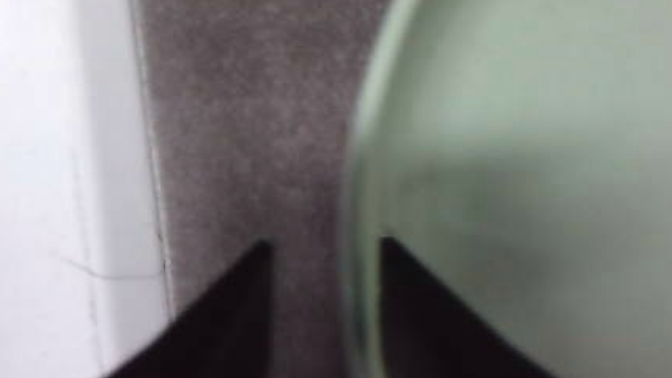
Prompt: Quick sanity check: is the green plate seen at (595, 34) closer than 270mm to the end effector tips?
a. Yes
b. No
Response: a. Yes

